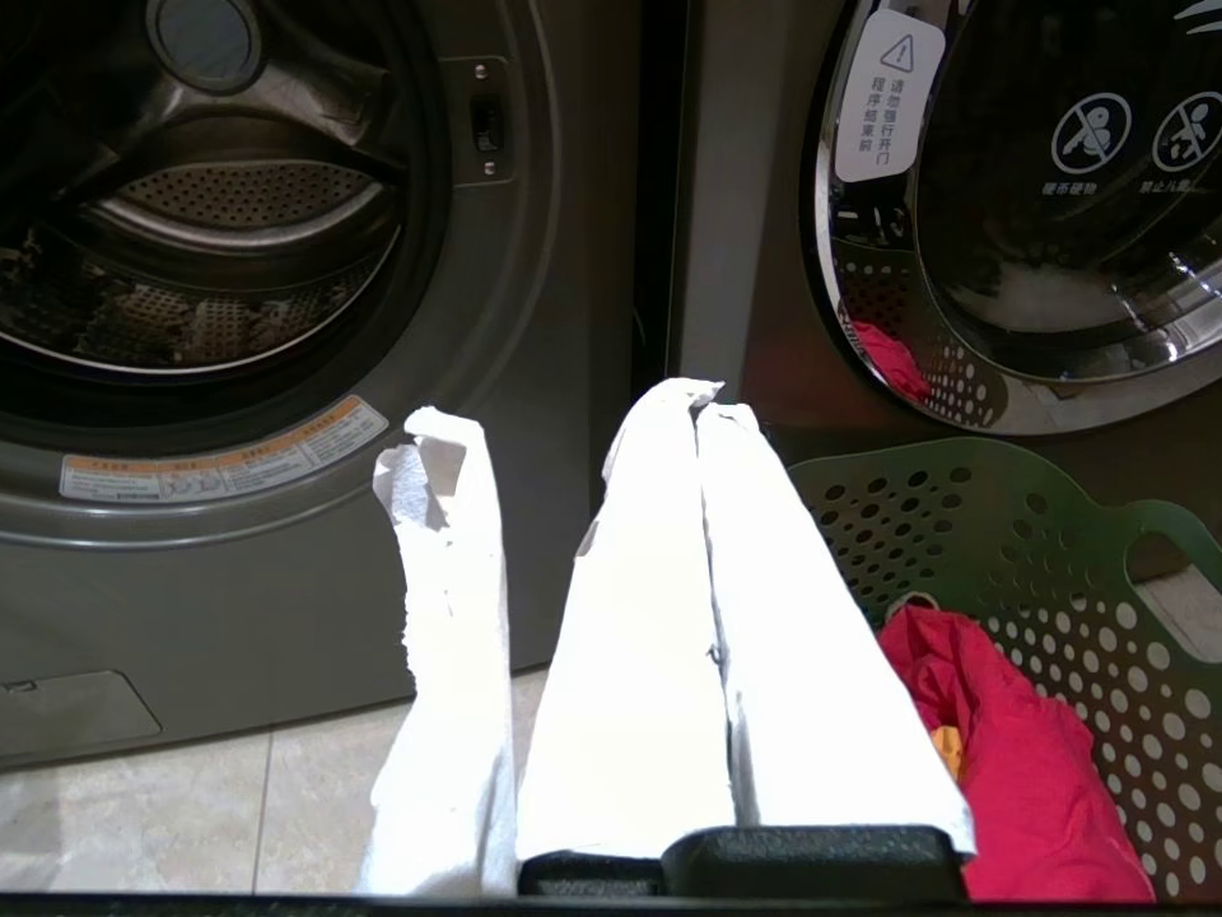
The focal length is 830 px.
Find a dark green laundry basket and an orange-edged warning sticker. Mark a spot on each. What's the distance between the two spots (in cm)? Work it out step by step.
Dark green laundry basket: pixel (957, 520), depth ~ 75.0 cm
Orange-edged warning sticker: pixel (234, 473), depth ~ 63.9 cm
Difference in the image plane ~ 60.8 cm
Depth difference = 75.0 - 63.9 = 11.1 cm
Total distance = sqrt(difference in the image plane**2 + depth difference**2) = sqrt(60.8**2 + 11.1**2) = 61.8 cm
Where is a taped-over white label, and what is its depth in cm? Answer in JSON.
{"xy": [896, 55], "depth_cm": 47.9}
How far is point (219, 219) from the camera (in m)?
0.999
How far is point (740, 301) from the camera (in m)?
0.599
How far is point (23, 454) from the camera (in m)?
0.590
